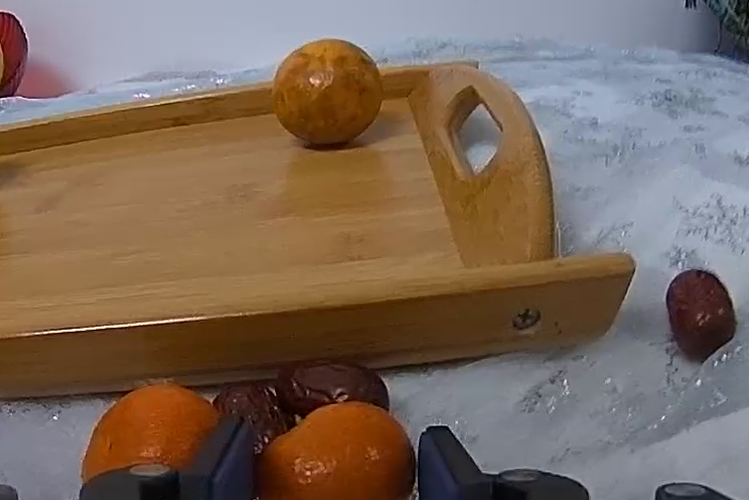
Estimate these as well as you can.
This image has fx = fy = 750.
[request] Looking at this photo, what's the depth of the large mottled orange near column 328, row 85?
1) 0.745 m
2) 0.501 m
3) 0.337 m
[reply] 3
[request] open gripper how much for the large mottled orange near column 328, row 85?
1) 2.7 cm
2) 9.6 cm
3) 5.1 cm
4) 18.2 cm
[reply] 3
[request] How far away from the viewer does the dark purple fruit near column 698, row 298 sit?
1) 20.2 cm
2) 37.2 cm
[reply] 1
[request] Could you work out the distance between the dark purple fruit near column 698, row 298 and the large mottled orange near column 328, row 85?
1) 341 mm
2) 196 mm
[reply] 2
